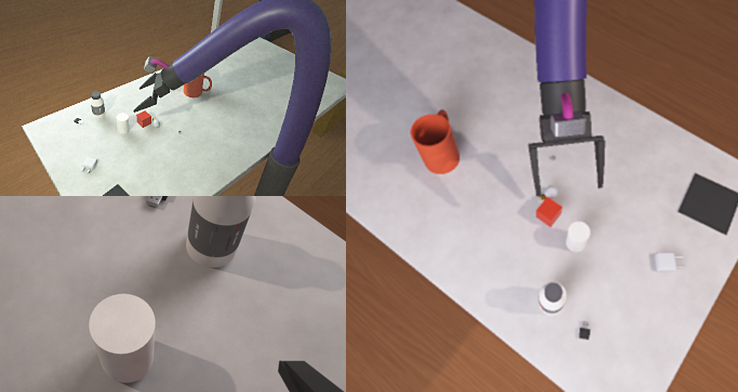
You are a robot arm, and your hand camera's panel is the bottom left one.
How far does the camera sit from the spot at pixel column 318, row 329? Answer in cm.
27.7

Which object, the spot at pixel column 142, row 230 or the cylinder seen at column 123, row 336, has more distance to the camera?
spot at pixel column 142, row 230

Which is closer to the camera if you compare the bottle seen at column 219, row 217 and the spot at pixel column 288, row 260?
bottle seen at column 219, row 217

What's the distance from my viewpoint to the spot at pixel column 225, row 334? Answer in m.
0.270

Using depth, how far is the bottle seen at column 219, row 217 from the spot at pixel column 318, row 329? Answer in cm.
12.0

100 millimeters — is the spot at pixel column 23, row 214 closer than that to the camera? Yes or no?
No

